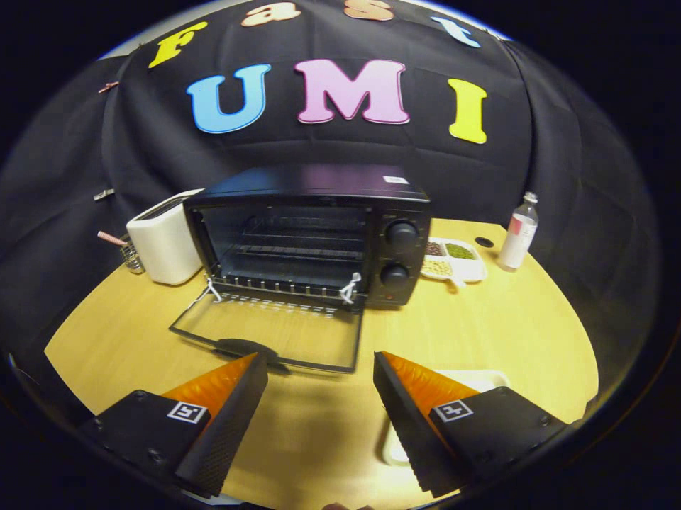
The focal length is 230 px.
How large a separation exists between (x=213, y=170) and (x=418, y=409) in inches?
35.02

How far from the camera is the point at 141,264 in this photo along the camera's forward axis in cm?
41.7

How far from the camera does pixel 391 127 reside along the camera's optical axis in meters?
0.637

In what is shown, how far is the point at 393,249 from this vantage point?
0.281 metres

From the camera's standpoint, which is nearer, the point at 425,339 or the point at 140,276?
the point at 425,339

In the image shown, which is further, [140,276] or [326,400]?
[140,276]

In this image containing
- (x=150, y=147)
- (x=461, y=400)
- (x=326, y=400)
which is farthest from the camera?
(x=150, y=147)

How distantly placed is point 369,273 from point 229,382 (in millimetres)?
241

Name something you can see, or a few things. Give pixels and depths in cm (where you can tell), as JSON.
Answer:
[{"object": "white slot toaster", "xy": [165, 241], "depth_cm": 32.6}, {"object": "black boxy toaster oven", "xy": [313, 234]}, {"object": "pale wooden counter", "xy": [497, 333], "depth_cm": 28.2}, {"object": "clear plastic bottle", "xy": [519, 234]}, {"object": "dark handle", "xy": [242, 347], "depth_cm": 23.2}]

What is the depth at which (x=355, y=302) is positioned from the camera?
0.317 m

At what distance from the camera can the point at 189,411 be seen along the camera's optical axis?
53 mm

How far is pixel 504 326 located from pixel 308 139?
2.487ft

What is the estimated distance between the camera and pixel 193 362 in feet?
0.804

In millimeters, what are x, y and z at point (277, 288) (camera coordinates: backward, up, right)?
(-319, -55, -89)

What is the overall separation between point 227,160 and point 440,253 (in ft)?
2.409

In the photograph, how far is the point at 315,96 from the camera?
22.48 inches

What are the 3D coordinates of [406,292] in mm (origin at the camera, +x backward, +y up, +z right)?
(-319, -61, 94)

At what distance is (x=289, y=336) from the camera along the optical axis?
0.300 metres
